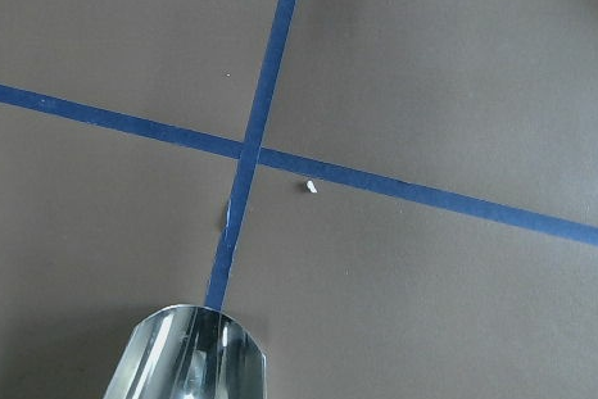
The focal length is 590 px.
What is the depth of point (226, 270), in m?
0.331
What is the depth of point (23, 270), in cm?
33.2
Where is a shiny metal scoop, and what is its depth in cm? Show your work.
Location: (186, 390)
Edge pixels: (113, 377), (263, 377)
Apparent size = 263 - 113 = 150 px
Physical size: about 7.9 cm
Depth = focal length * physical size / apparent size = 590 * 7.9 / 150 = 31.1 cm
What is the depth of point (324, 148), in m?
0.339
